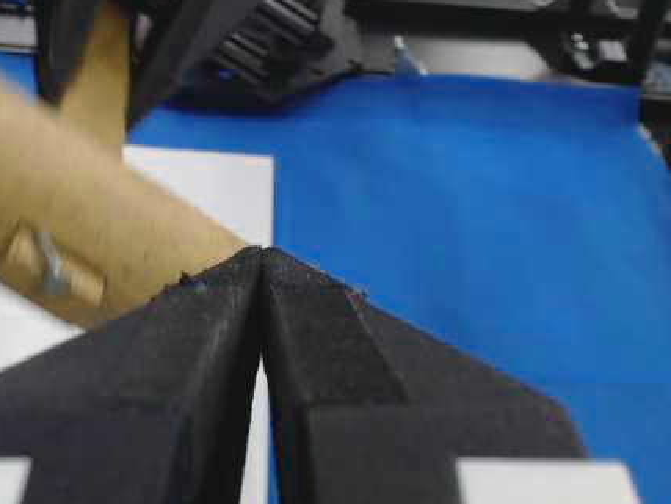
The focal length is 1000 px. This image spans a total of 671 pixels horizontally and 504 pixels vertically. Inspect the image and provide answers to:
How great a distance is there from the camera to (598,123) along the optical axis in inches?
30.69

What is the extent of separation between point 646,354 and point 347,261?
0.48 metres

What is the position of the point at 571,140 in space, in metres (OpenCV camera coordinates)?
(0.174, -0.082, 0.752)

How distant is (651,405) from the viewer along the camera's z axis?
0.10 m

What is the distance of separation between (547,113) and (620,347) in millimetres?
690

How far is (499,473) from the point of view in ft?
0.20

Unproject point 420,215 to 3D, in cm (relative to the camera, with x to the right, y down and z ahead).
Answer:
(5.4, -2.3, 64.5)

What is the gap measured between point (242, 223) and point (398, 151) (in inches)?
6.02

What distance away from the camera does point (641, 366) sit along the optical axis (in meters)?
0.11

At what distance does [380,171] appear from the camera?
683 mm

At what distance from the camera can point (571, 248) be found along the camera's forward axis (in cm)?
63.7

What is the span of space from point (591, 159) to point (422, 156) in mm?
126

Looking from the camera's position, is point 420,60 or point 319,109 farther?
point 420,60

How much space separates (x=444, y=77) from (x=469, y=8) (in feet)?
0.51

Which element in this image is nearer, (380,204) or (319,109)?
(380,204)

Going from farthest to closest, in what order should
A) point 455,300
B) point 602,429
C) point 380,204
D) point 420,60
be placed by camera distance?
point 420,60, point 380,204, point 455,300, point 602,429

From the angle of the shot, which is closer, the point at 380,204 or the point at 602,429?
the point at 602,429

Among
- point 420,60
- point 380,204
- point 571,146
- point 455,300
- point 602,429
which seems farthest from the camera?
point 420,60

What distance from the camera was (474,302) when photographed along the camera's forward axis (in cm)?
15.8

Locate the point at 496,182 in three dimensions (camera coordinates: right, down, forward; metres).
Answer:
(0.109, -0.047, 0.690)

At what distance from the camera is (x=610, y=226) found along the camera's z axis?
662mm

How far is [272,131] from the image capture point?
2.326ft

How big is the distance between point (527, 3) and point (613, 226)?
0.34 metres
